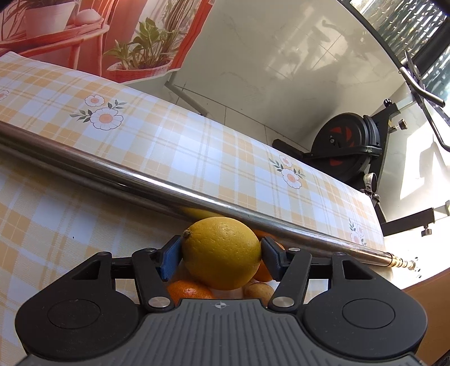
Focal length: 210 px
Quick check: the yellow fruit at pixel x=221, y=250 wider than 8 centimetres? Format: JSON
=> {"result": false}
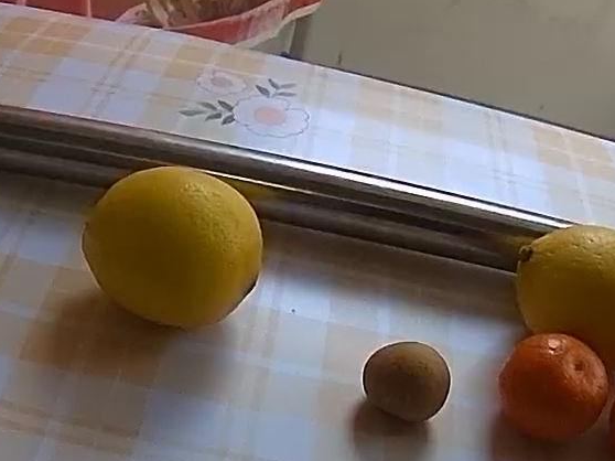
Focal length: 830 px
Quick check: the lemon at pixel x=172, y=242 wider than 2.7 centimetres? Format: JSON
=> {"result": true}
